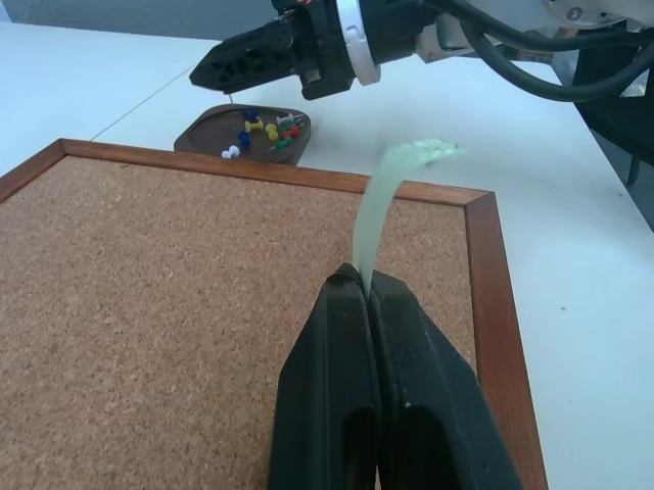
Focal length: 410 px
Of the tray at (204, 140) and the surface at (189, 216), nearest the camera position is the surface at (189, 216).
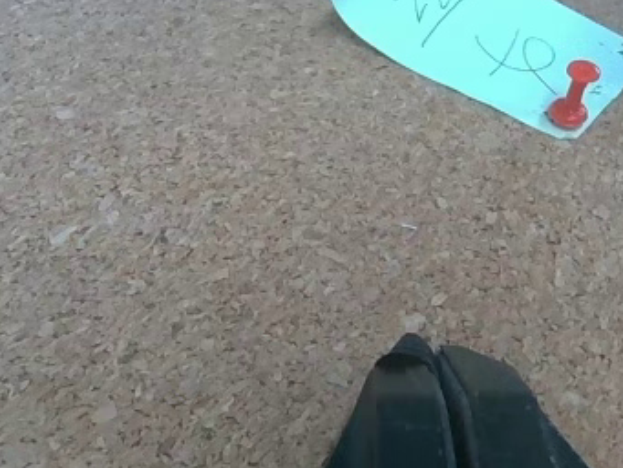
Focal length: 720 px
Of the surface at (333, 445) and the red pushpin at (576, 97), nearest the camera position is the surface at (333, 445).
